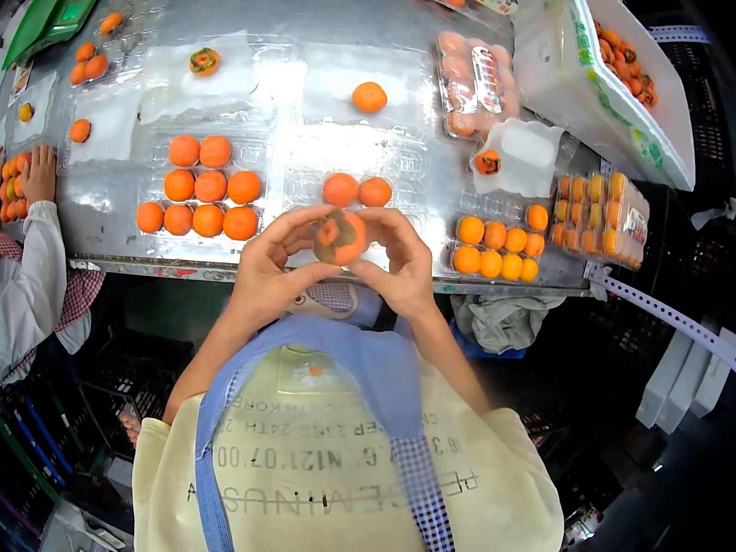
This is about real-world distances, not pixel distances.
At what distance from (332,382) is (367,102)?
37.3cm

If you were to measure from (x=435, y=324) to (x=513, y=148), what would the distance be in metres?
0.348

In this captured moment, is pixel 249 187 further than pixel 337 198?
No

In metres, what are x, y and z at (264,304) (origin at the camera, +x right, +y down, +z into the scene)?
(-0.090, 0.025, 0.234)

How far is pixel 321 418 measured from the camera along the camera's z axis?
0.195 m

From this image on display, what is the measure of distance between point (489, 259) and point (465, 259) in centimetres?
5.2

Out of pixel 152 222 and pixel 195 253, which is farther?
pixel 195 253

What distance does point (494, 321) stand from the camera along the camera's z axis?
0.994 metres

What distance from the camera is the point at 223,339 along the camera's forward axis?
243mm

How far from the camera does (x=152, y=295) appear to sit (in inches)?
39.11

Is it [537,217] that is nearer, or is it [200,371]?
[200,371]

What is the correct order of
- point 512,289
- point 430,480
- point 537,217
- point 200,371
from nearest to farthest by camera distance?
point 430,480 → point 200,371 → point 537,217 → point 512,289

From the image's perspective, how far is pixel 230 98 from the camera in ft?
1.085

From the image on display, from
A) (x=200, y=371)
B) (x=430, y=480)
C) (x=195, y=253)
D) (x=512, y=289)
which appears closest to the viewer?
(x=430, y=480)

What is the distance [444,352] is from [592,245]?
0.389m

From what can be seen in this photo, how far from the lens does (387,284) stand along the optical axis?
25.5cm

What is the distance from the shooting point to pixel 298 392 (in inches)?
8.40

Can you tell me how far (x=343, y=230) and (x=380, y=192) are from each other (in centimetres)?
20.1

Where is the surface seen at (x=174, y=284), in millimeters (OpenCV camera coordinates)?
(-792, 38, 969)

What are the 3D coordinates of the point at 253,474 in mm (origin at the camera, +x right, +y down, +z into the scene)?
(-72, 132, 141)

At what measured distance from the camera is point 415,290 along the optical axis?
0.271 m

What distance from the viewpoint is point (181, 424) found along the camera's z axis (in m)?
0.200

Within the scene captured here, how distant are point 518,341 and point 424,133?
111.4 centimetres
